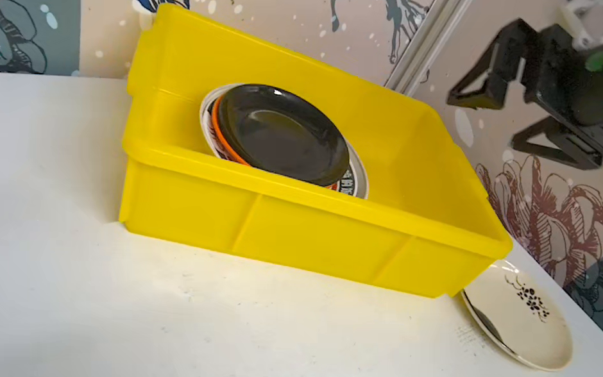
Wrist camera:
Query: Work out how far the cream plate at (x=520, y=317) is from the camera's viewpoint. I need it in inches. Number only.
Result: 20.4
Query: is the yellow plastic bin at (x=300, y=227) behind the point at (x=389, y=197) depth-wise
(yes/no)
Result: no
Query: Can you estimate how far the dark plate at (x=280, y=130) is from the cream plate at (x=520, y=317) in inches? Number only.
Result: 13.7
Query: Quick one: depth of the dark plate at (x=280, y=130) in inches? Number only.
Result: 19.2
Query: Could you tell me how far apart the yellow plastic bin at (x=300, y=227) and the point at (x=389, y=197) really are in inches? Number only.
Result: 9.3
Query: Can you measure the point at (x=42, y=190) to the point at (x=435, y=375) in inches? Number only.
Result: 15.0
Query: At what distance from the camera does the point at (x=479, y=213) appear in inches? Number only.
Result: 18.0
